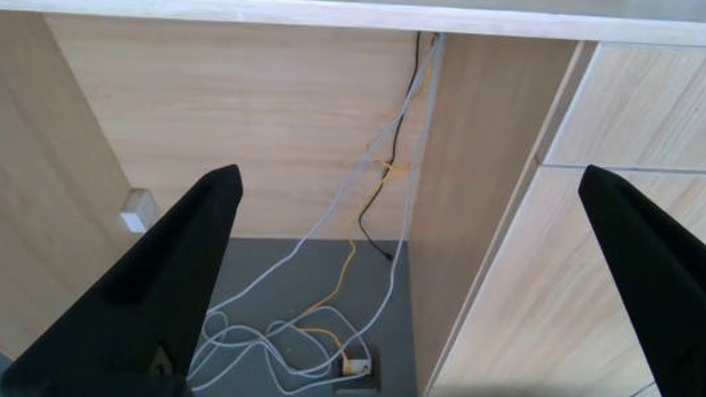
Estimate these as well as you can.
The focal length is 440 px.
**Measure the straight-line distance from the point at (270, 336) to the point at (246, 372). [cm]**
about 10.2 centimeters

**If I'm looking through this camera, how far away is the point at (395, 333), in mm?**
about 1173 millimeters

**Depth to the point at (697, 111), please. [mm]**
about 344 millimeters

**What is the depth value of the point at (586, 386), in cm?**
about 86.5 centimeters

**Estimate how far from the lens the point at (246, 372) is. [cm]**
about 112.9 centimeters

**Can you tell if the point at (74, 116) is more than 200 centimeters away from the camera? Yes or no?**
no

